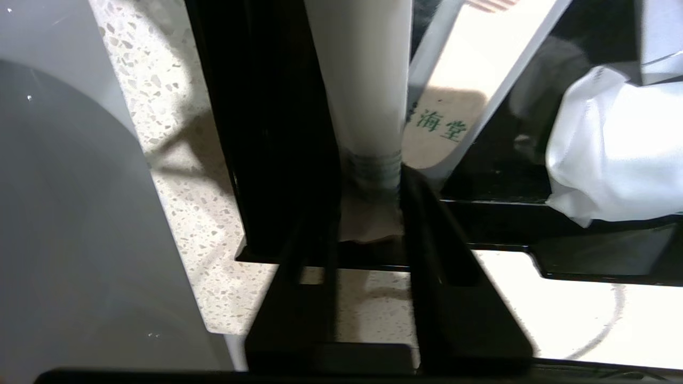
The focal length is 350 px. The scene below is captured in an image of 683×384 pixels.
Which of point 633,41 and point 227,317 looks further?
point 227,317

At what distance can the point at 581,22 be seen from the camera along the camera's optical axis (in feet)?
0.386

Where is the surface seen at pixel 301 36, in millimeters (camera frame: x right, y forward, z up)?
(-16, 134, 62)

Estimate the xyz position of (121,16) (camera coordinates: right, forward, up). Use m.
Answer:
(-0.093, 0.144, 0.076)

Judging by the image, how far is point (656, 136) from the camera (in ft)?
0.405

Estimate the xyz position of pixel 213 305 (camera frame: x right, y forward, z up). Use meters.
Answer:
(-0.094, 0.250, -0.079)

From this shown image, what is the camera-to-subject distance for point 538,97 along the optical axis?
0.134m

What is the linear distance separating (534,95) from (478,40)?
1.28 inches

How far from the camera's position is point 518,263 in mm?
204

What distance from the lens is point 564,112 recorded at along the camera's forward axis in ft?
0.412

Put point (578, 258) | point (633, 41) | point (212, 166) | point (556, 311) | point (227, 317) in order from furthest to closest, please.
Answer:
point (227, 317)
point (556, 311)
point (212, 166)
point (578, 258)
point (633, 41)

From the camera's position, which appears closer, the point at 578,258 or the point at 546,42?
the point at 546,42

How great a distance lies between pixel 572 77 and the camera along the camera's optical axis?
12.9cm

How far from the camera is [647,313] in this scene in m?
0.220

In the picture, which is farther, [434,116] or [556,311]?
[556,311]

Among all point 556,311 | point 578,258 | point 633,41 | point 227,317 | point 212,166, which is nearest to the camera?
point 633,41

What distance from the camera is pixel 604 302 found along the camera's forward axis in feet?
0.712

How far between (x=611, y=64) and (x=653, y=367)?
24.9 cm

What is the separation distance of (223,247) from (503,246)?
158 millimetres

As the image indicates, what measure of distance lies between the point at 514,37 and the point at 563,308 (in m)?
0.183

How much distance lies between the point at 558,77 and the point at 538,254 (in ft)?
0.233

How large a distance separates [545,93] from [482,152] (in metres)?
0.033

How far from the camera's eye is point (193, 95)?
161mm
